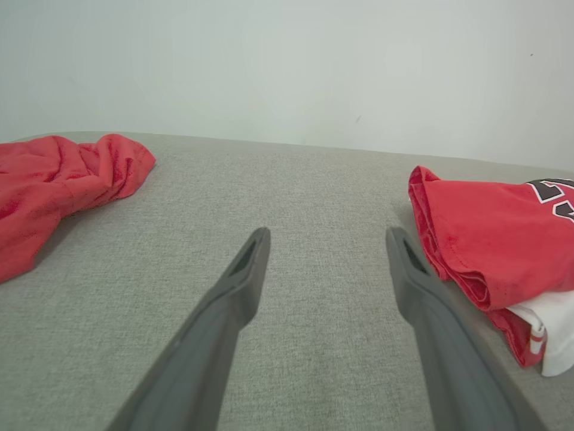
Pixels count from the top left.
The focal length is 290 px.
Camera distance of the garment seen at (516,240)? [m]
Close to 0.215 m.
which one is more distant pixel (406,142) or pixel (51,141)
Pixel (406,142), I'd say.
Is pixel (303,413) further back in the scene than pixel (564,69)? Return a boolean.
False
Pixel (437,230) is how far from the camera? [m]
About 0.231 m from the camera.
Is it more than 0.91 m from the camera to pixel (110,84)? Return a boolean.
False
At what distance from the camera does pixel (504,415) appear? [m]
Approximately 0.047 m.
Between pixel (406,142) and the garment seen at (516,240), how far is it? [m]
approx 0.499 m
